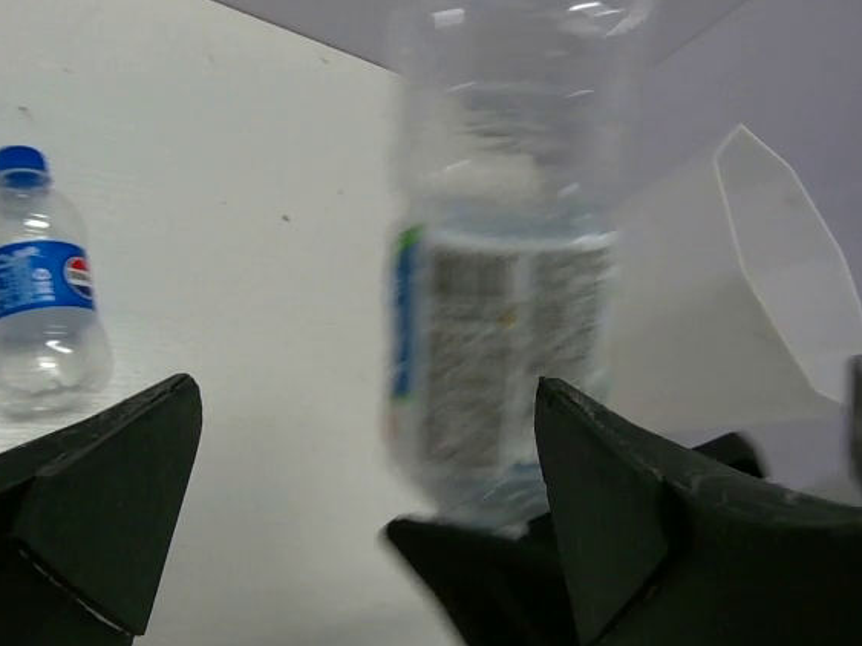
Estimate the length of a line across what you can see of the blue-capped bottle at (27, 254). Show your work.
True span ≈ 16.4 cm
Opposite edges: (5, 147), (59, 409)
Apparent span = √((59 − 5)² + (409 − 147)²) = 268 px
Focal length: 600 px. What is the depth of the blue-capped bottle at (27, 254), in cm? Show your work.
Depth = focal length × true span ÷ apparent span = 600 × 16.4 ÷ 268 = 36.7 cm
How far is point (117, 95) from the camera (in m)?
0.46
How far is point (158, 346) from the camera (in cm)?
42.1
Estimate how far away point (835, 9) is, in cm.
59.5
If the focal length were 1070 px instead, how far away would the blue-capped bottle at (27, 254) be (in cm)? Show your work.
Depth = focal length × true span ÷ apparent span = 1070 × 16.4 ÷ 268 = 65.5 cm
